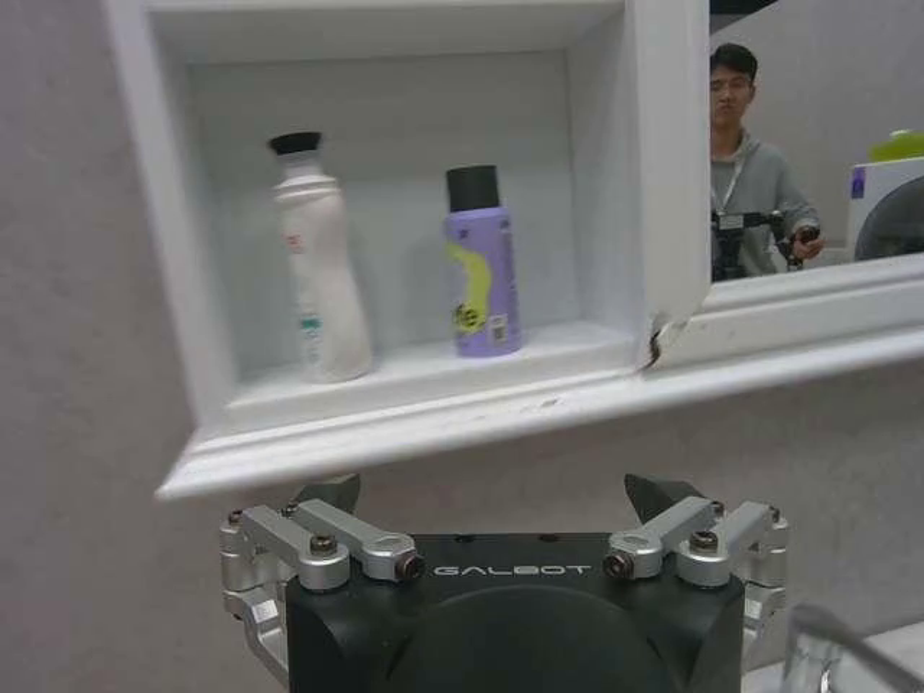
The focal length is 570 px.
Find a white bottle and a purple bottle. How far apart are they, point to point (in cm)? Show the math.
White bottle: at (321, 266), depth ≈ 35.8 cm
Purple bottle: at (480, 266), depth ≈ 38.3 cm
Difference in the image plane ≈ 10.0 cm
Depth difference = 38.3 - 35.8 = 2.5 cm
Total distance = √(difference in the image plane² + depth difference²) = √(10.0² + 2.5²) = 10.3 cm
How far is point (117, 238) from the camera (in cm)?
39.4
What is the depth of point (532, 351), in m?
0.396
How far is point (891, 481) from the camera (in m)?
0.614
